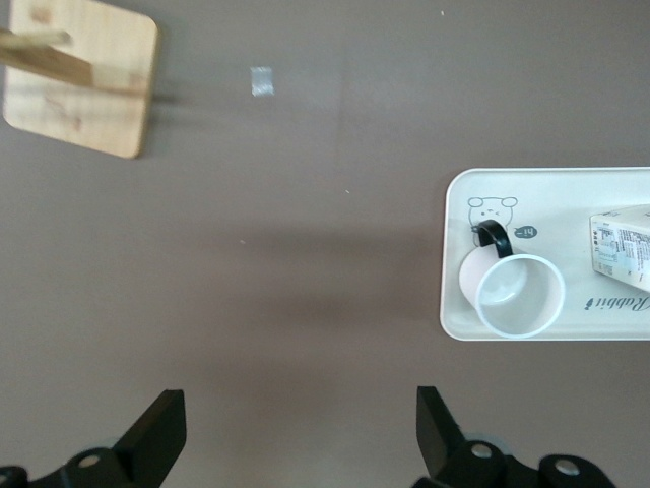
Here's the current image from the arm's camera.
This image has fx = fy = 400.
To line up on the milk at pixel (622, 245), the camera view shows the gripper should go up.
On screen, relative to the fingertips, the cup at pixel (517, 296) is higher.
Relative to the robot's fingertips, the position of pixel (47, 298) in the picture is higher.
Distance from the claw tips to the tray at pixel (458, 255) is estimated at 0.368 meters.
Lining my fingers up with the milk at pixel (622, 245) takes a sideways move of 0.334 meters to the right.
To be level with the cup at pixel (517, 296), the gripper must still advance 0.330 meters.
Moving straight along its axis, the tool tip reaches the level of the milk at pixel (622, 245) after 0.271 meters.
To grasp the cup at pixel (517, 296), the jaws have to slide right.
